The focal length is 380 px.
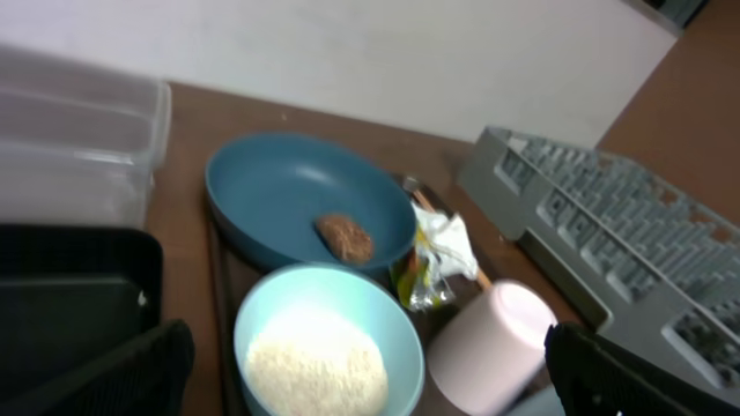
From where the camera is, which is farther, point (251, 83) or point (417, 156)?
point (417, 156)

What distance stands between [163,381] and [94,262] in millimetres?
210

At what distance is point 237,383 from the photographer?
0.735 feet

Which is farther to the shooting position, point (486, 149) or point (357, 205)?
point (486, 149)

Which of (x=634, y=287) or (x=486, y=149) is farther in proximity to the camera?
(x=486, y=149)

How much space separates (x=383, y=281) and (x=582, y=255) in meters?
0.255

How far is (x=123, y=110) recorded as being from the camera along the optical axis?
309 millimetres

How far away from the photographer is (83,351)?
211 millimetres

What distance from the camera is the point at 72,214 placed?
0.785 feet

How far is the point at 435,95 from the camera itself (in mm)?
708

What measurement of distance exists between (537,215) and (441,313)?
8.93 inches

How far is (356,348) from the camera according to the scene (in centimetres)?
26.8

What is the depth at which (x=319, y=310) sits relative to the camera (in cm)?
27.9

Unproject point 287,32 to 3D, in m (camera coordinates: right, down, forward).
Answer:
(-0.124, -0.255, 0.542)

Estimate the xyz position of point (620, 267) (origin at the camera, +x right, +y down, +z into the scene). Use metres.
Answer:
(0.272, 0.065, 0.410)

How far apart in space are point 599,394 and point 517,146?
657 mm

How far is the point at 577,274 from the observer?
1.461 ft

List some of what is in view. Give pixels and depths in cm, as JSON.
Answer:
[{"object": "crumpled tissue", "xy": [454, 242], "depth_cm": 41.2}, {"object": "dark-blue plate", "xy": [308, 208], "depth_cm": 39.7}, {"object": "green-yellow wrapper", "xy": [422, 277], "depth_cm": 30.9}, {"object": "white bowl", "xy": [330, 346], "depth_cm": 26.4}]
